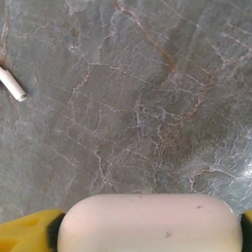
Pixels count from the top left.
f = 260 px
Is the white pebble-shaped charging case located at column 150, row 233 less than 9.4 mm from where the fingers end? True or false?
False.
